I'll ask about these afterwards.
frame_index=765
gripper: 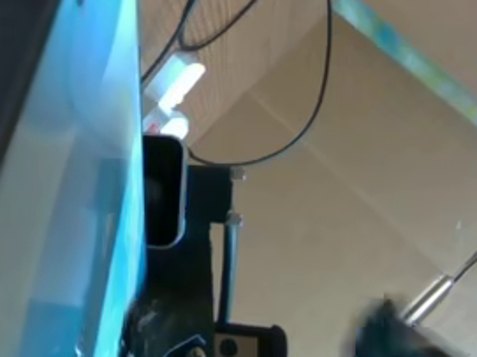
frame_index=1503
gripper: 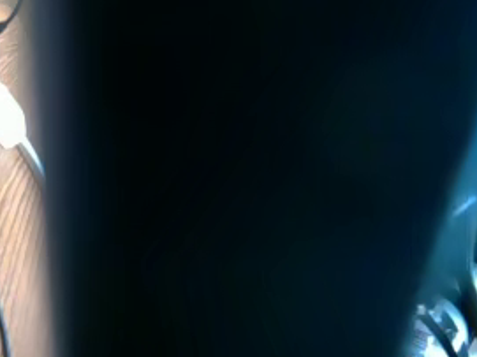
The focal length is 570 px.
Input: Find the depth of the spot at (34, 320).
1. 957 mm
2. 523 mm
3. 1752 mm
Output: 2
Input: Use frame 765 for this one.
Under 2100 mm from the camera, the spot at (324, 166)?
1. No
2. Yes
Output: 2
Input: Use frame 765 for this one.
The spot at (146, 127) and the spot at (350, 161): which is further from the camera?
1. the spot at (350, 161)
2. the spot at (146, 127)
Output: 1
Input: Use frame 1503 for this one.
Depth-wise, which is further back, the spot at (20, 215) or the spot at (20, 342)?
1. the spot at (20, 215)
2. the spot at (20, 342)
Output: 1
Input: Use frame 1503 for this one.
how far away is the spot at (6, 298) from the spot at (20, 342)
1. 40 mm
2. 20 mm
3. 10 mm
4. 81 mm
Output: 1
